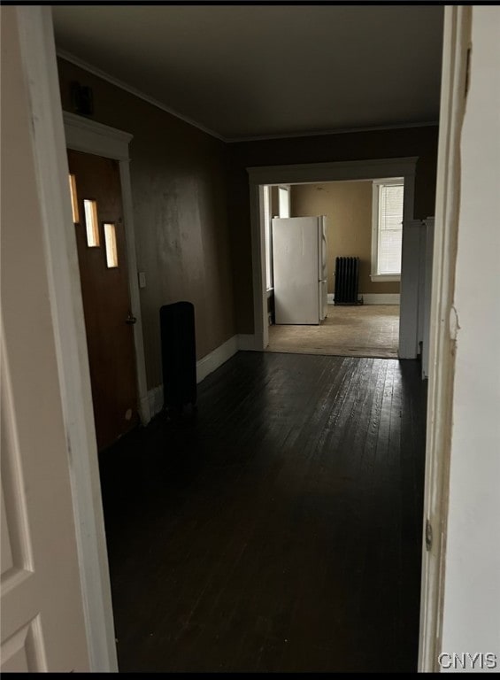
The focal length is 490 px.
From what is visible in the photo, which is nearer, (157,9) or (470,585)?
(470,585)

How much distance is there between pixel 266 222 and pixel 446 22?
285 inches

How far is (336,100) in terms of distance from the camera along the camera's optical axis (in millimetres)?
4262

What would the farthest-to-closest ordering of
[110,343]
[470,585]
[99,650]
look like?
[110,343] → [99,650] → [470,585]

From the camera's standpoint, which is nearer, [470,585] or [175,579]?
[470,585]

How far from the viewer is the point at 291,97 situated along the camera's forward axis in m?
4.13

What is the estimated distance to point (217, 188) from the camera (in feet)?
18.4

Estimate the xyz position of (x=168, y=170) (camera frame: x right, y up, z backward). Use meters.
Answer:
(-0.73, 1.52, -4.39)

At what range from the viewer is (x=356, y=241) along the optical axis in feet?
31.4

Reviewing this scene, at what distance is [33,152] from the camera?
0.96 meters

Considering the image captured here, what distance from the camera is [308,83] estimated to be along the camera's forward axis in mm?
3771

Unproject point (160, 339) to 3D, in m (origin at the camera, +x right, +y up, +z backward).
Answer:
(-0.76, 0.00, -4.18)

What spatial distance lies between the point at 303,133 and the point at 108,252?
3148 millimetres

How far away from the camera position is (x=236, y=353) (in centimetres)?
626

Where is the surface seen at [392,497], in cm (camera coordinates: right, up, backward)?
(82, -90, -281)

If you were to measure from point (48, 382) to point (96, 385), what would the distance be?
97.2 inches

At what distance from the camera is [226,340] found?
19.8ft

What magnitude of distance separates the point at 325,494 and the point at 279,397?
5.75ft

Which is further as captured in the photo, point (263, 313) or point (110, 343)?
point (263, 313)

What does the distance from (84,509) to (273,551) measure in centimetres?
144

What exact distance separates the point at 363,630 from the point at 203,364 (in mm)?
3606

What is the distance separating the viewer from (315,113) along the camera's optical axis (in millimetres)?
4691

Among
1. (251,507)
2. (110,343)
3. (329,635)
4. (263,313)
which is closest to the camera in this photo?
(329,635)
